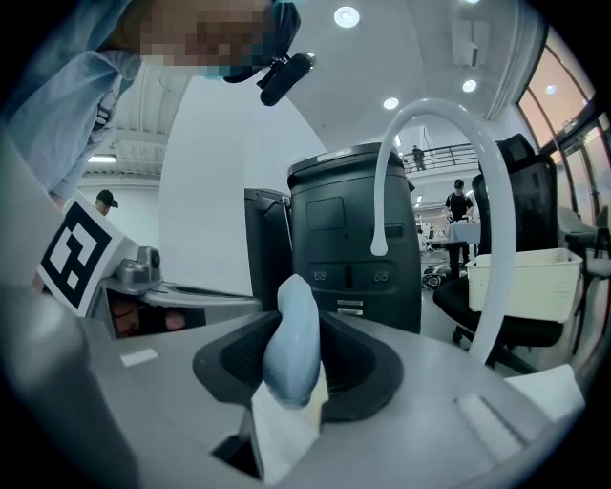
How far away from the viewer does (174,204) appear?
267mm

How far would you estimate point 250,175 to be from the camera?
1.389m

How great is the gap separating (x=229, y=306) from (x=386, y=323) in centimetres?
56.9

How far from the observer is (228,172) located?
0.376m

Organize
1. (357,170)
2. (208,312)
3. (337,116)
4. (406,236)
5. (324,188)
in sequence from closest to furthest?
1. (208,312)
2. (406,236)
3. (357,170)
4. (324,188)
5. (337,116)

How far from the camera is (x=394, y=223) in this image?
0.449 metres

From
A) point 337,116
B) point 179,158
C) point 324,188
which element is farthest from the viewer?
point 337,116

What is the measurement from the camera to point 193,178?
299 millimetres

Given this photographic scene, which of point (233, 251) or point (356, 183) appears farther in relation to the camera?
point (356, 183)

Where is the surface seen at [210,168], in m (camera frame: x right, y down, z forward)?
(-0.258, -0.199, 0.333)

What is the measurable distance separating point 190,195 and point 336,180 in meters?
0.487

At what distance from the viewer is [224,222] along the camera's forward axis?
14.54 inches

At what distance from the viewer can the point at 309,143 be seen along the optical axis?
91.77 inches

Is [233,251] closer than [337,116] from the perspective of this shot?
Yes

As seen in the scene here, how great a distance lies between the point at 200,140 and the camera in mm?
304

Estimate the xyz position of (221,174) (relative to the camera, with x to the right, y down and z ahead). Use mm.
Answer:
(-236, -191, 360)

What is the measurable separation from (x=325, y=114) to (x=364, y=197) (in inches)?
215.36

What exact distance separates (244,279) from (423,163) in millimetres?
6129

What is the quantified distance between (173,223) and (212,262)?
0.444ft

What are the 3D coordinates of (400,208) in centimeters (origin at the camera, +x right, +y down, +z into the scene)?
(33.9, -11.2, 44.4)

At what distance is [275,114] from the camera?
67.97 inches

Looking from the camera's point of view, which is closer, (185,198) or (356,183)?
(185,198)

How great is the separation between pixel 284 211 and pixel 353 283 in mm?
641
